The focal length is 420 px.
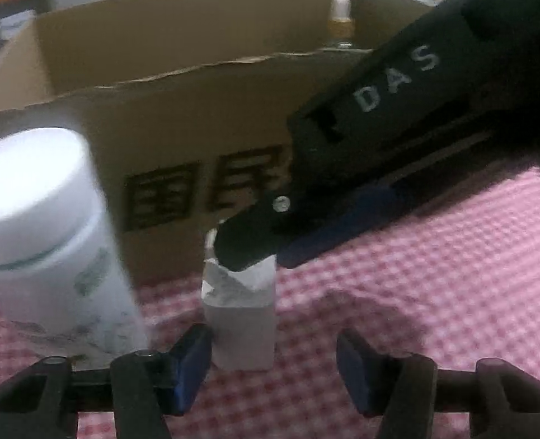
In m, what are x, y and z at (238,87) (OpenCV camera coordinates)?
(-0.012, -0.051, 0.159)

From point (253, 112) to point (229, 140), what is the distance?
16 millimetres

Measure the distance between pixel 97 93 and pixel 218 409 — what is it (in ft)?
0.434

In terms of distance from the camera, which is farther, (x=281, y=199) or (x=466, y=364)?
(x=466, y=364)

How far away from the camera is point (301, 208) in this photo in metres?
0.122

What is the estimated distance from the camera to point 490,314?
196mm

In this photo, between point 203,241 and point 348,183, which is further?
point 203,241

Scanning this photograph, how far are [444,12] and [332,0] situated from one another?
0.331 metres

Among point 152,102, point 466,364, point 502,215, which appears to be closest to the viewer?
point 152,102

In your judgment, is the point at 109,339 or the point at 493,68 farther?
the point at 109,339

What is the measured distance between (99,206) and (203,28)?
0.266 metres

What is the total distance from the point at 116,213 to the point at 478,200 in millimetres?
235

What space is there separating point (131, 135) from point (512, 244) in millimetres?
228

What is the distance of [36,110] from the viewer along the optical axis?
131 mm

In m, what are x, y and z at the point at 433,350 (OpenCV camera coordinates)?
(0.078, 0.062, 0.183)

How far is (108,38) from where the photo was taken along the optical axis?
30.7 cm

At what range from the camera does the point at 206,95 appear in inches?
6.13

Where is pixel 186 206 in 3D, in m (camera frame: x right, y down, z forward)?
(-0.038, -0.006, 0.188)

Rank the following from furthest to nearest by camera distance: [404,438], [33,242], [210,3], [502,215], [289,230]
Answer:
[210,3] > [502,215] > [289,230] > [33,242] > [404,438]

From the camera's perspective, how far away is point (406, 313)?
200 millimetres

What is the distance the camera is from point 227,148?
17.5 centimetres

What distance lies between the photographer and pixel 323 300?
0.679 feet

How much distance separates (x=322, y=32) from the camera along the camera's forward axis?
375mm
